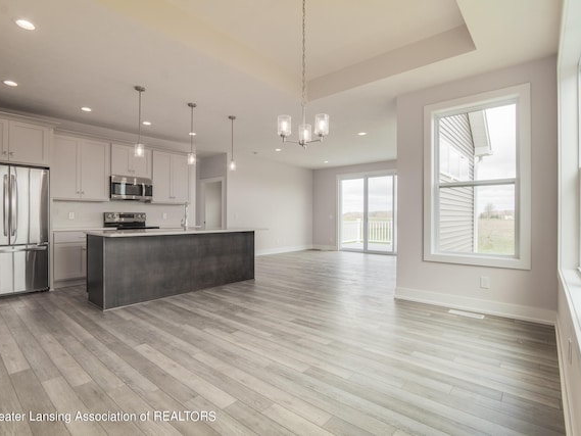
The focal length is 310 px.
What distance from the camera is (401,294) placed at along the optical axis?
13.4 feet

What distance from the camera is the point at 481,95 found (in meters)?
3.56

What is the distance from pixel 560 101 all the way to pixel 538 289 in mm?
1834

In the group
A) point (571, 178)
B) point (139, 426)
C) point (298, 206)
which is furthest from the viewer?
point (298, 206)

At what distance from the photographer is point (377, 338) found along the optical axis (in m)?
2.81

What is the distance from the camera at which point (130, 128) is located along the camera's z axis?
17.9 feet

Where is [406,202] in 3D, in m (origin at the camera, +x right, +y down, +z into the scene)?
(1.51, -0.20, 4.05)

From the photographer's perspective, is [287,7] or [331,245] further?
[331,245]

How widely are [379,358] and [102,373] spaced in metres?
2.03

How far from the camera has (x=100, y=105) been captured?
4300 mm

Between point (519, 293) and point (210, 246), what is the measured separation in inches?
155

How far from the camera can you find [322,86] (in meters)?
4.13

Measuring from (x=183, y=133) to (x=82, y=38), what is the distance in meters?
3.20

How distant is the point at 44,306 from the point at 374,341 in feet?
12.7

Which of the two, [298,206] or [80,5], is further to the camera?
[298,206]

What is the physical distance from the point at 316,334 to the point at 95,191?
4578mm

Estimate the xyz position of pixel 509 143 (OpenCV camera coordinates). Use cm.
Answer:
(243, -83, 352)

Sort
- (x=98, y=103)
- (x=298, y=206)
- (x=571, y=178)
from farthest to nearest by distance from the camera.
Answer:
(x=298, y=206), (x=98, y=103), (x=571, y=178)

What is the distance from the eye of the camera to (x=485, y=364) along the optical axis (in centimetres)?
235

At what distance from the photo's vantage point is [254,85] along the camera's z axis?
376cm

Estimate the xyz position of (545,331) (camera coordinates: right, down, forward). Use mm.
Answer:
(2405, 1071, 2997)

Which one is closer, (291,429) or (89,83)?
(291,429)

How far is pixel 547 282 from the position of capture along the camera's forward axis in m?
3.21
